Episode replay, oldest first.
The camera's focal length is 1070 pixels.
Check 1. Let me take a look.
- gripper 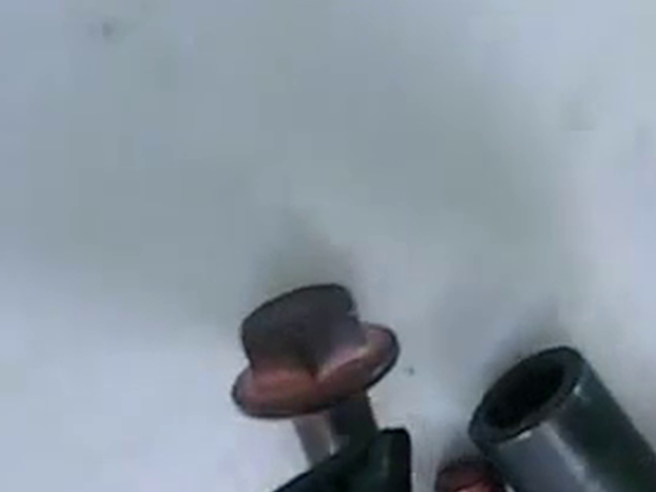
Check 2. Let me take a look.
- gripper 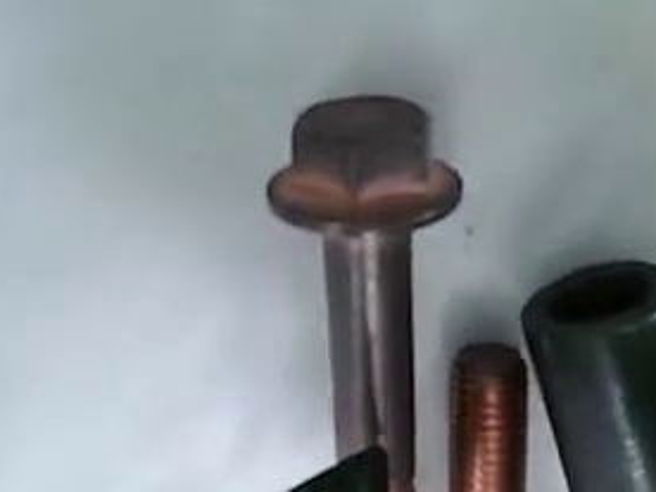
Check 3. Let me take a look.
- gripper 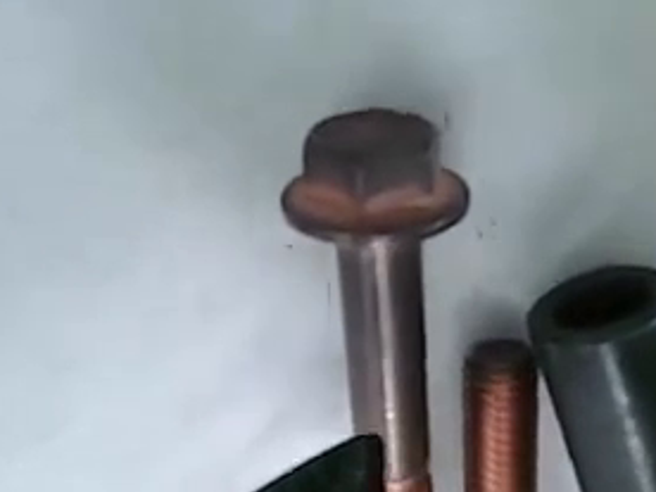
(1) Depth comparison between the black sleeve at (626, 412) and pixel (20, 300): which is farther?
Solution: pixel (20, 300)
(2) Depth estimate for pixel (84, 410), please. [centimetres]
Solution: about 15.5 centimeters
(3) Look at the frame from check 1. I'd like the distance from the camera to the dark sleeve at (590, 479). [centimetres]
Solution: about 14.3 centimeters
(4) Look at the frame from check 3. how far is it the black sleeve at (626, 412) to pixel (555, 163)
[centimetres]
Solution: about 3.1 centimeters
